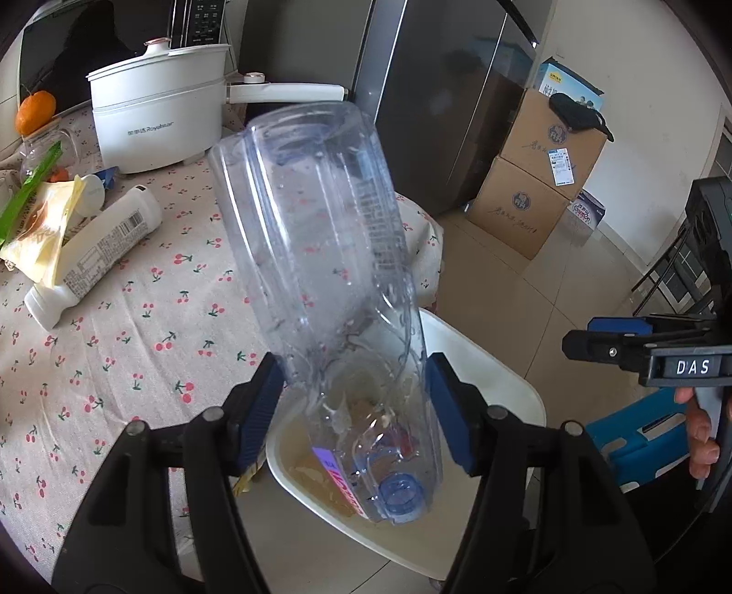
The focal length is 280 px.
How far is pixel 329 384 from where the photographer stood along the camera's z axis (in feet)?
0.320

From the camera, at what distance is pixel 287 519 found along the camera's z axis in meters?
0.312

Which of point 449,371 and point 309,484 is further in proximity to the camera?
point 309,484

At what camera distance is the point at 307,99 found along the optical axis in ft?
1.273

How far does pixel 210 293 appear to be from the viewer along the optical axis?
0.653 ft

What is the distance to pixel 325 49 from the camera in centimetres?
41.0

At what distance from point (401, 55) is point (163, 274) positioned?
1.542ft

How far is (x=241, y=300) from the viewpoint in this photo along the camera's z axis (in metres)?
0.201

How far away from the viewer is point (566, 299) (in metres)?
0.858

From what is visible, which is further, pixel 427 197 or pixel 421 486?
pixel 427 197

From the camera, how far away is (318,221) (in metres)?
0.095

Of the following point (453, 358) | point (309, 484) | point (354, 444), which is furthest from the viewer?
point (453, 358)

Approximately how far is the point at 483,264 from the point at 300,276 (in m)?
0.881

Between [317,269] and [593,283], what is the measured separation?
59.32 inches

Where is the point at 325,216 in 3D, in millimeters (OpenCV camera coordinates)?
(-10, -25, 96)

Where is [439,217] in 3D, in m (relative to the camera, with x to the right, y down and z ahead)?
(0.317, -0.263, 0.991)
